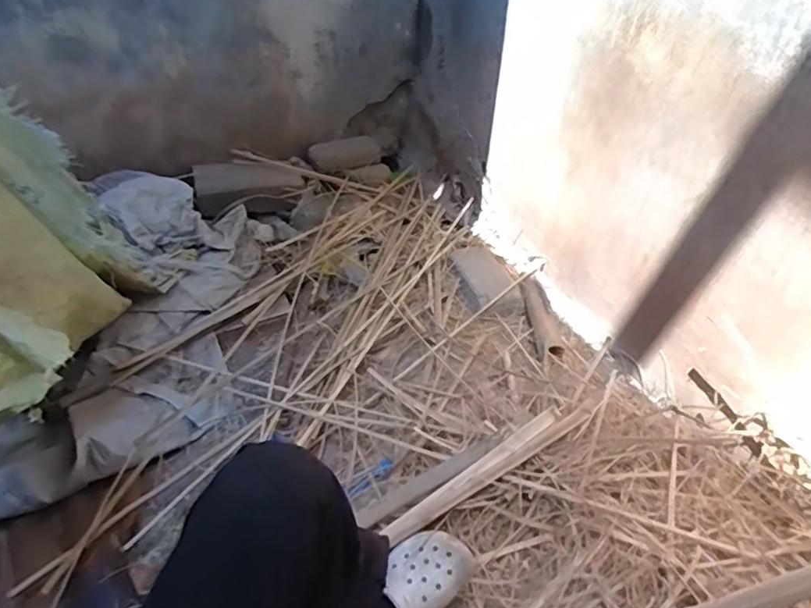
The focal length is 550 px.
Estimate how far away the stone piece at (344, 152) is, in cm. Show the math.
Opposite edges: (309, 161), (380, 147)
Actual size ≈ 22.2 cm
Size in pixels = √((380 − 309)² + (161 − 147)²) = 72 px
Depth = focal length × actual size ÷ size in pixels = 550 × 22.2 ÷ 72 = 169.6 cm
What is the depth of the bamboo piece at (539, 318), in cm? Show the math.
Opposite edges: (530, 276), (553, 356)
Actual size ≈ 18.8 cm
Size in pixels = √((553 − 530)² + (356 − 276)²) = 83 px
Depth = focal length × actual size ÷ size in pixels = 550 × 18.8 ÷ 83 = 124.6 cm
